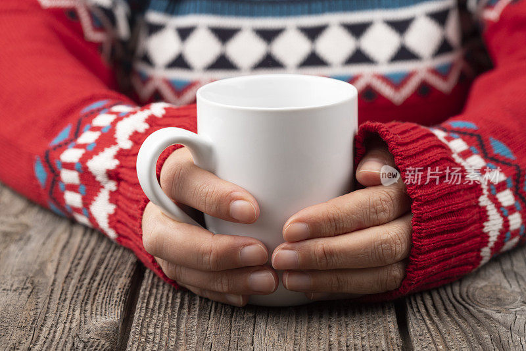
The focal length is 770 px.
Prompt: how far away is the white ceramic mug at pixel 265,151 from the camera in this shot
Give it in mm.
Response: The depth is 388 millimeters.

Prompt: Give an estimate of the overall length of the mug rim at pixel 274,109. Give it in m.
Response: around 0.09 meters

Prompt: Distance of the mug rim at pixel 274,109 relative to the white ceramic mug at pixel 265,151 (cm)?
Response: Roughly 2 centimeters in a straight line.

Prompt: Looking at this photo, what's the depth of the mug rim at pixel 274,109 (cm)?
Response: Close to 38 centimeters.

